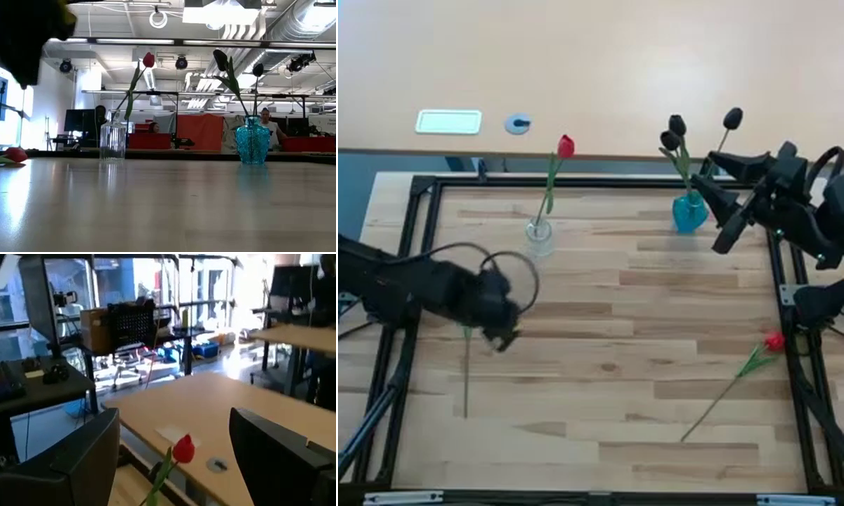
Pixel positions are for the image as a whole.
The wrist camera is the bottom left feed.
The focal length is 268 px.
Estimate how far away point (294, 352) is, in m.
2.80
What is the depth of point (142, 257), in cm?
437.9
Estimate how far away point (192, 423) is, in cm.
112.5
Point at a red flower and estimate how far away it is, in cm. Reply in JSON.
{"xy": [183, 449], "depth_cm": 44.8}
